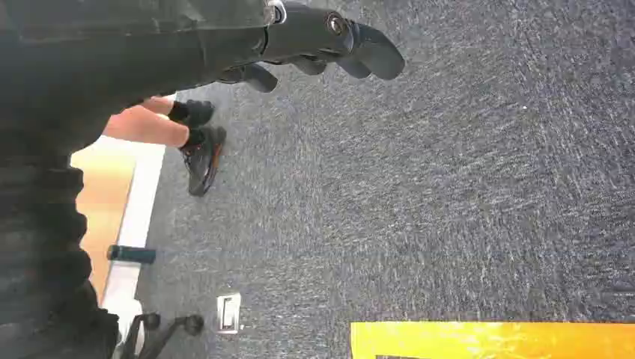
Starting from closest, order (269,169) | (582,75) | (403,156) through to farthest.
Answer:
(582,75) → (403,156) → (269,169)

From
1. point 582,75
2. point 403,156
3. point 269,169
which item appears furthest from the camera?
point 269,169

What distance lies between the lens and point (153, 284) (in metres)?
1.239

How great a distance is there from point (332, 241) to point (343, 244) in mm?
32

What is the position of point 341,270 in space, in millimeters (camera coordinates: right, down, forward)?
(37, 177, 637)

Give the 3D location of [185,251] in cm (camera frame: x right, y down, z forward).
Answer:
(-48.1, 24.6, 111.5)

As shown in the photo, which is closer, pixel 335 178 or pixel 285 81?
pixel 335 178

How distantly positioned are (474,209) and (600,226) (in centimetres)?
14.8

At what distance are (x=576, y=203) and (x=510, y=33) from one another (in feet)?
0.995

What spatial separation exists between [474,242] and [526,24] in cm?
36.5

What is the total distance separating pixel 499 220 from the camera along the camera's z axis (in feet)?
1.501

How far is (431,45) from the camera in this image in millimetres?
626

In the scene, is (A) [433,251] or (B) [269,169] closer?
(A) [433,251]

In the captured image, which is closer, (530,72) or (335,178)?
(530,72)

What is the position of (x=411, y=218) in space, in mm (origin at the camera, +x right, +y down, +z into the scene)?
(153, 65, 557)

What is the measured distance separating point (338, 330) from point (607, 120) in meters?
0.535

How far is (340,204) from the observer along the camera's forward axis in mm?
678

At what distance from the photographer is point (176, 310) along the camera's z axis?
1.062m

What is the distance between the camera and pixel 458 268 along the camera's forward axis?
480 millimetres

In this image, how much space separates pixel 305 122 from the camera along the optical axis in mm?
821

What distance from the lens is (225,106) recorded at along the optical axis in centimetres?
117.5

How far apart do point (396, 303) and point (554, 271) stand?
0.776ft

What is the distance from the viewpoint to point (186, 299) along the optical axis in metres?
1.025
